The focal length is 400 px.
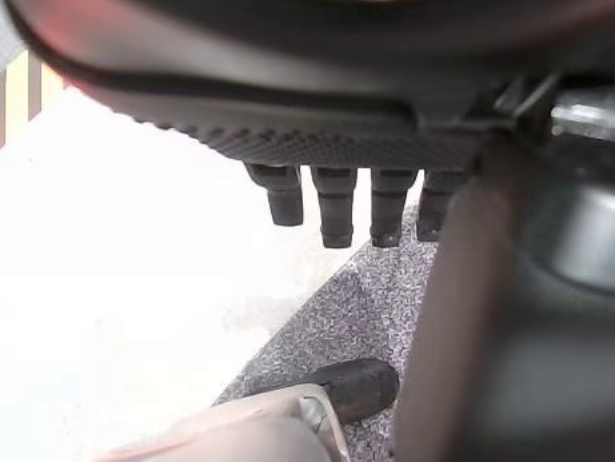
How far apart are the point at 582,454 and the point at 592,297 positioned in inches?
1.09

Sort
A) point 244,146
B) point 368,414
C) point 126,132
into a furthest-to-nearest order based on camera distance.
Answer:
point 126,132
point 368,414
point 244,146

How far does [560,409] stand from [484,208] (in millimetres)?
36

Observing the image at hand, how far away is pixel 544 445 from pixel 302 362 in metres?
0.474

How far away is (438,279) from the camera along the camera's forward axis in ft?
0.270

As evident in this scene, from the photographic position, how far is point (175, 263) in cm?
56.0

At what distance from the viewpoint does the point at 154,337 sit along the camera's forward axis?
1.761 feet

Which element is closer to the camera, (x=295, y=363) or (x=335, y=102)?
(x=335, y=102)

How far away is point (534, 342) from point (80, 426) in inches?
23.41

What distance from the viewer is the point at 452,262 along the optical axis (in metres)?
0.078

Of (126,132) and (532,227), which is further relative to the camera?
(126,132)

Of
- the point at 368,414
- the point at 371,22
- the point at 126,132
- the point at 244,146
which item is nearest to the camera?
the point at 371,22

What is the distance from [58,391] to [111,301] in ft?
0.410

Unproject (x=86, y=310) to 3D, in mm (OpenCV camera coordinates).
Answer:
(-281, 104, 551)

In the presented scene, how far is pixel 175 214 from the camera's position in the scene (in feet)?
1.898

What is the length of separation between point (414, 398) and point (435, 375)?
0.033 ft

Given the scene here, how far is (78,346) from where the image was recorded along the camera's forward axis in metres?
0.540

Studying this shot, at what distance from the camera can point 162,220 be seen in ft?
1.891

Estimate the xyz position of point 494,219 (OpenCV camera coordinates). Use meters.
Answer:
(0.032, -0.002, 0.067)

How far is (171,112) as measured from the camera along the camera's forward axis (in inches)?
2.90

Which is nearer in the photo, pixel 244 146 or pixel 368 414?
pixel 244 146

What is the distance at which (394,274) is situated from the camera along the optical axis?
0.532 m

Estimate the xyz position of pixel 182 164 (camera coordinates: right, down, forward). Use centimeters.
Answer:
(-17.0, -8.9, 59.8)
